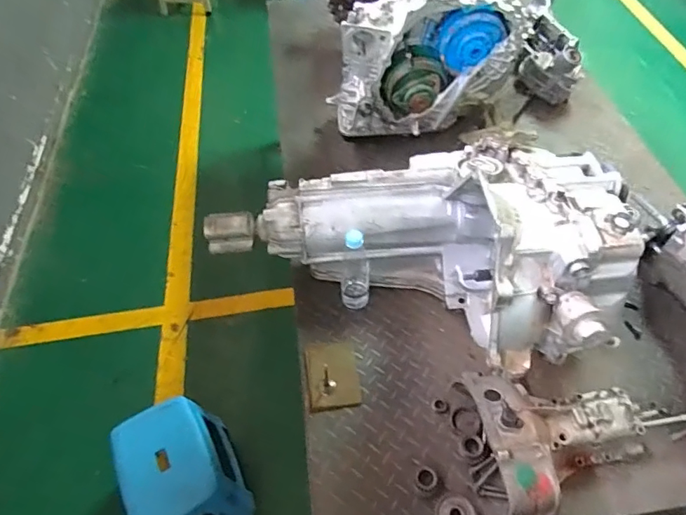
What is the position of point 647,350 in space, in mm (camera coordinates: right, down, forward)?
(657, 201, 1024)

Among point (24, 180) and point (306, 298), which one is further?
point (24, 180)

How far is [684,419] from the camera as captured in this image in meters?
0.871

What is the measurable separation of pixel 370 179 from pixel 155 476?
94.7 centimetres

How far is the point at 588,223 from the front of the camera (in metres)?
0.737

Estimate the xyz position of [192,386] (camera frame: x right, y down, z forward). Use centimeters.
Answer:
(-53.5, 46.1, 172.3)

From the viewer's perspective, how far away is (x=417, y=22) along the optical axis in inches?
47.22

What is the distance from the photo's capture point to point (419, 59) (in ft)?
4.028

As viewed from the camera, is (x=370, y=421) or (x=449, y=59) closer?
(x=370, y=421)

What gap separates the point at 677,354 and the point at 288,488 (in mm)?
1152

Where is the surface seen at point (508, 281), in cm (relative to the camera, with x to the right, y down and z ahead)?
(25.4, 3.6, 73.2)

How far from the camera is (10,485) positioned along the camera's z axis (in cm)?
145.2

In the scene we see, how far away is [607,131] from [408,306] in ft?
2.756

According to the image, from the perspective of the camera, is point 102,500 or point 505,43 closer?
point 505,43

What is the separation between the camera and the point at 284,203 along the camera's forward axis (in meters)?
1.037

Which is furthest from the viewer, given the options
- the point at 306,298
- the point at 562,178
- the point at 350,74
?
the point at 350,74

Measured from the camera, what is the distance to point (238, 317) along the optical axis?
1898mm

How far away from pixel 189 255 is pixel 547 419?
1.597 m

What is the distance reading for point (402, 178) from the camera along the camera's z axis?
102.4 cm

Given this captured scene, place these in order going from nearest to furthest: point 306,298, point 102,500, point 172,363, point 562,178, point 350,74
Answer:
point 562,178
point 306,298
point 350,74
point 102,500
point 172,363

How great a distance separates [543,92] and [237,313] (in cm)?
134.7

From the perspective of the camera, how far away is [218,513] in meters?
1.294

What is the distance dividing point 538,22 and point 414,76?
716 mm
